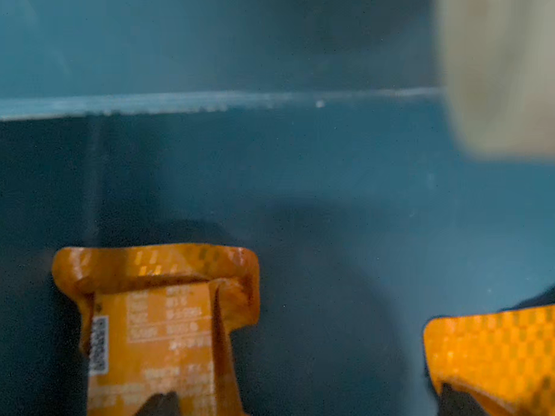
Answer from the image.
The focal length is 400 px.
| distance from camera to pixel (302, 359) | 12.0 centimetres. |
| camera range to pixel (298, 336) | 12.1 centimetres. |
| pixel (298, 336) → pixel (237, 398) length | 2.5 centimetres. |
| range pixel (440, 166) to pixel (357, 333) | 5.6 centimetres. |
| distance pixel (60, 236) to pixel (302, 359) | 7.7 centimetres. |
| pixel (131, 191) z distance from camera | 13.3 centimetres. |
